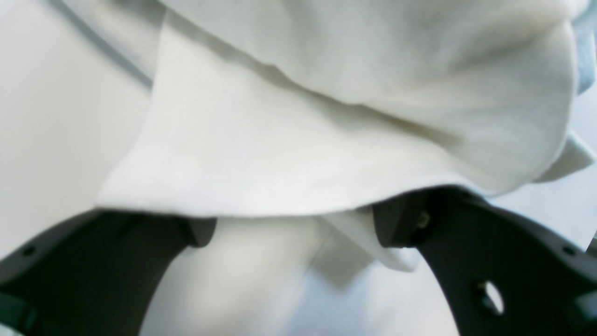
Does the spot at pixel (565, 192) lie beyond 7cm of the camera?
1) Yes
2) No
=> 1
How far from the camera would you say the spot at pixel (316, 269) is?
1) 3.9cm
2) 6.9cm
3) 2.2cm
4) 12.4cm
=> 4
Find the distance between the spot at pixel (89, 185) and the camera.
1) 2.3cm
2) 20.7cm
3) 4.8cm
4) 10.0cm
=> 4
